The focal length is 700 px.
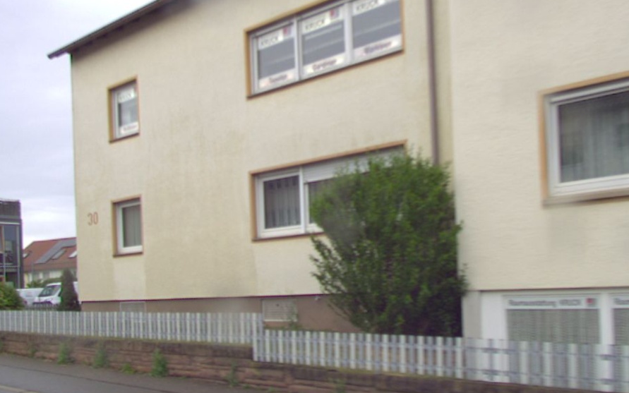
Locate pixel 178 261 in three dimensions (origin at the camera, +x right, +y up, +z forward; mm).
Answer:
(-3044, -1416, 15649)

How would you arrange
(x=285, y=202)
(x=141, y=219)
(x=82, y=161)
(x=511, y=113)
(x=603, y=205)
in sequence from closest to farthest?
(x=603, y=205)
(x=511, y=113)
(x=285, y=202)
(x=141, y=219)
(x=82, y=161)

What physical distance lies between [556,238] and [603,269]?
694 mm

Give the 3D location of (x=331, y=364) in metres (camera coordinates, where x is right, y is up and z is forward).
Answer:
(0.19, -1.85, 7.85)

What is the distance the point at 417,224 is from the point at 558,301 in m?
2.15

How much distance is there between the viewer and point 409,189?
10.2m

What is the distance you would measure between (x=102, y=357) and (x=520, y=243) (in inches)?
251

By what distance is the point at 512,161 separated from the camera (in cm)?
950

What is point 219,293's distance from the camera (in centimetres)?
1468

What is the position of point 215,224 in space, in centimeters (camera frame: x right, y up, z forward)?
(-209, -57, 1488)

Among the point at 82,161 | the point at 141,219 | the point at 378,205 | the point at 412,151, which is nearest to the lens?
the point at 378,205

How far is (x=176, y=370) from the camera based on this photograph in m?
9.45

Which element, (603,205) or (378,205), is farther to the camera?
(378,205)

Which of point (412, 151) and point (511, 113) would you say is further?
point (412, 151)

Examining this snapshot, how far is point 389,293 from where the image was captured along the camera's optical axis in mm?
10025

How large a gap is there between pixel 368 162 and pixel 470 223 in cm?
306

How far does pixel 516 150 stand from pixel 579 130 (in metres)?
0.87

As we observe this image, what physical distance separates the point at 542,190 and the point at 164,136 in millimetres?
9592

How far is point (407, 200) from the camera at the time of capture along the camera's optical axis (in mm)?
10293

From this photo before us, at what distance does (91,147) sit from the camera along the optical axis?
1833cm

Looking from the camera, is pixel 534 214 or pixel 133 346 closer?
pixel 534 214

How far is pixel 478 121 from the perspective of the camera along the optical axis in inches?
390

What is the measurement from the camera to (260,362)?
8374 millimetres
